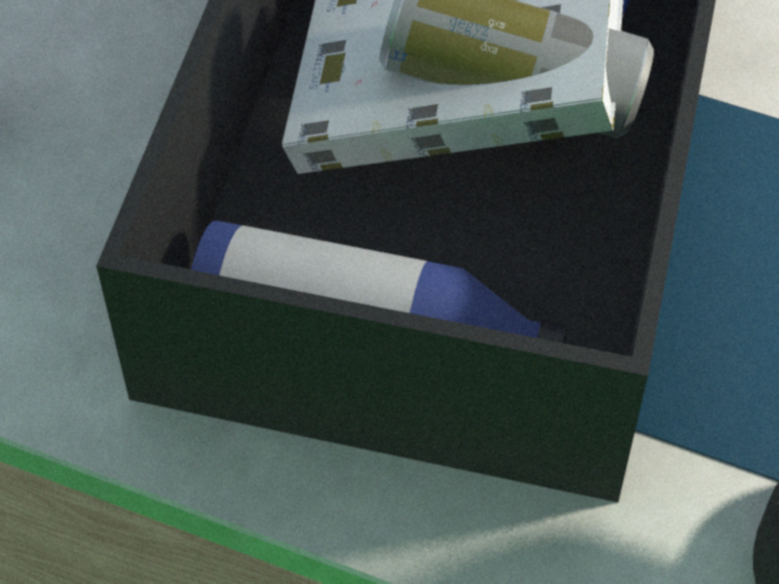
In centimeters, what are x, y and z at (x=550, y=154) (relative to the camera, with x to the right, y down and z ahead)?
(9.4, -8.0, 97.6)

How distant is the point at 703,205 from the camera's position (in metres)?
0.955

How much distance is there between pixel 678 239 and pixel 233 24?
0.274m

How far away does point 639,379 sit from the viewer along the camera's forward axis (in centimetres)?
75.4

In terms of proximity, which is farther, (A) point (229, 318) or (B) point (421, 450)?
(B) point (421, 450)

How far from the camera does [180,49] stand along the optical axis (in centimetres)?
102.8

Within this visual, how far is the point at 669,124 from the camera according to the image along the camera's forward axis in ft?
3.245

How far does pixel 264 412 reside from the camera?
2.820 feet

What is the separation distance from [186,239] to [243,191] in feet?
0.228

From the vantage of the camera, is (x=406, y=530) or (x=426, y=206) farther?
(x=426, y=206)

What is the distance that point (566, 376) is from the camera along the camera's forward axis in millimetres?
766

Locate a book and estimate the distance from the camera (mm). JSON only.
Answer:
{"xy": [427, 115], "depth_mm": 854}

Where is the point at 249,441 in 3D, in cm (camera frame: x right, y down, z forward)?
(-7.2, 7.7, 86.9)

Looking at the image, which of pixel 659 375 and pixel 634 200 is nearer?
pixel 659 375

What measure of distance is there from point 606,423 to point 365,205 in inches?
9.01

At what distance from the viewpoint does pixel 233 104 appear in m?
0.945

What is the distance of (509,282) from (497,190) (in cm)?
6.5

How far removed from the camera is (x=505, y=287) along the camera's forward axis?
0.921 m
